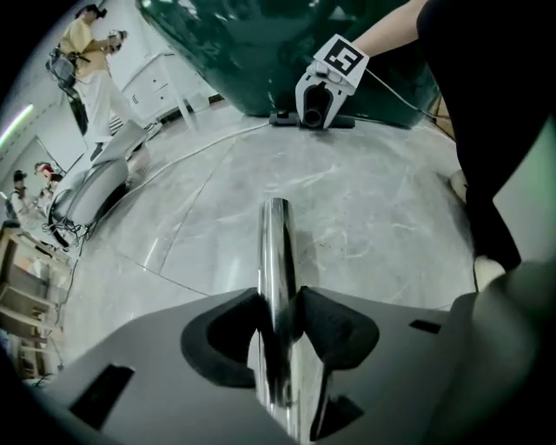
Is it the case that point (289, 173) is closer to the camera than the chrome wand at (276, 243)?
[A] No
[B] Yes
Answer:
A
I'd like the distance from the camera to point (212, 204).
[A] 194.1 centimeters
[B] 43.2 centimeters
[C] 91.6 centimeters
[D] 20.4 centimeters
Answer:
D
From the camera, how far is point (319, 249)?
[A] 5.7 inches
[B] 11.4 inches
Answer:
A
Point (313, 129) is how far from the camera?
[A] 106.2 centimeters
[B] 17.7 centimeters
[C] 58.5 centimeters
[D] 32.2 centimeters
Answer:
D
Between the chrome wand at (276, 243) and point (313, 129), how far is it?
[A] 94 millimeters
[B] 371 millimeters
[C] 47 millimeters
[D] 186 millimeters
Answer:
B
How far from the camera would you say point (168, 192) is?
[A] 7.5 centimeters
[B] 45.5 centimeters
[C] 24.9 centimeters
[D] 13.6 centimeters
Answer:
C
